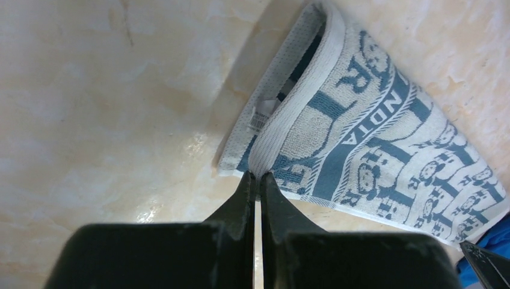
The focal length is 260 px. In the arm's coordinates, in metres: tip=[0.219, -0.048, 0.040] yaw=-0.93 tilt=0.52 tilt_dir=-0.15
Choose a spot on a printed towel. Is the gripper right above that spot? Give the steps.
Printed towel: pixel (362, 149)
Where the gripper would land: (240, 151)
Error right in the image: about 0.100 m
Error up in the image: about -0.015 m
Image right, in the arm's axes = (cos(yaw), sin(yaw)) = (cos(-0.93), sin(-0.93)) = (0.598, -0.802)
Image up, in the arm's axes = (-sin(yaw), cos(yaw)) = (0.802, 0.598)
Move = error right * image right + error up * image up = 0.100 * (0.598, -0.802) + (-0.015) * (0.802, 0.598) = (0.048, -0.089) m
New position = tip + move = (0.219, -0.048) + (0.048, -0.089) = (0.267, -0.137) m
Length of the move = sqrt(0.048^2 + (-0.089)^2) = 0.101 m
Lined up (within 0.02 m)? 0.101 >= 0.02, so no
